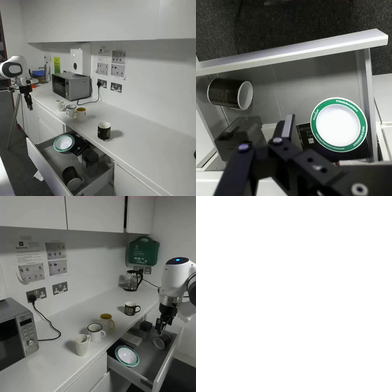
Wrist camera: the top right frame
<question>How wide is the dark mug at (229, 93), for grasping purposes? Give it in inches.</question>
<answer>3.3 inches.</answer>
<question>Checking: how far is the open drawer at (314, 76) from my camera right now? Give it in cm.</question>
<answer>54.9 centimetres.</answer>
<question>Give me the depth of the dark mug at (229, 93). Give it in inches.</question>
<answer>20.9 inches.</answer>
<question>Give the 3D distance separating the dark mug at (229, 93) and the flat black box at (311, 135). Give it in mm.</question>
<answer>287 millimetres.</answer>
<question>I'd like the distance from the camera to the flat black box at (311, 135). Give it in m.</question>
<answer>0.618 metres.</answer>
